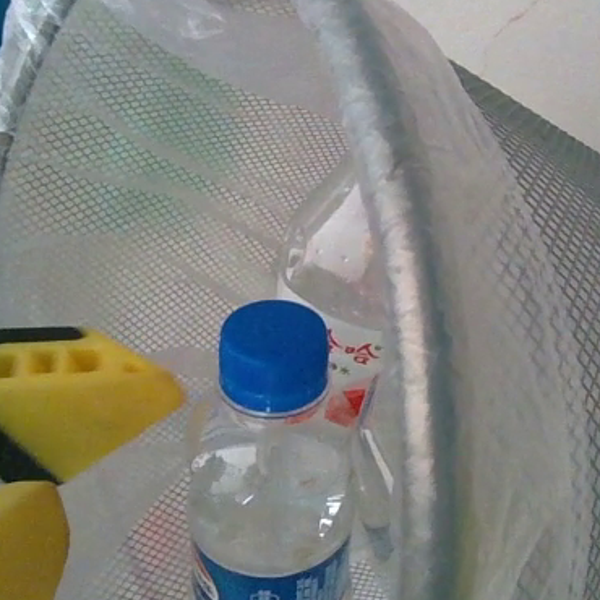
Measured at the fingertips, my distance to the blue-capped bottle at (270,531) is 10.1 centimetres.
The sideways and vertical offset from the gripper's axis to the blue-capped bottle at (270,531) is 3.1 centimetres left and 7.3 centimetres down.
